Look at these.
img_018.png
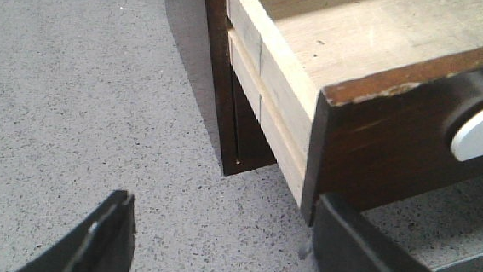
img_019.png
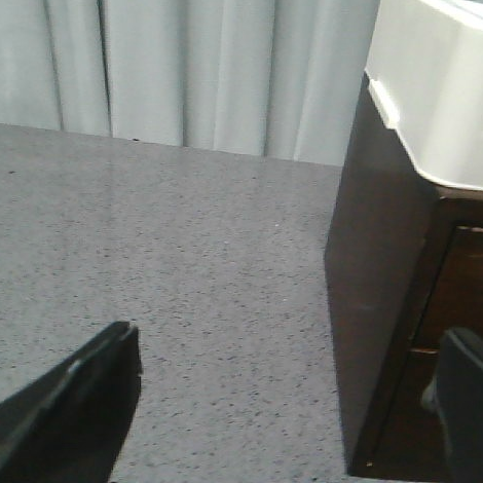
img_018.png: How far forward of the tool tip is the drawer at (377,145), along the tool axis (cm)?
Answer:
3.8 centimetres along the approach axis.
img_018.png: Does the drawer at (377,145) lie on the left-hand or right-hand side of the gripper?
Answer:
Right, no doubt.
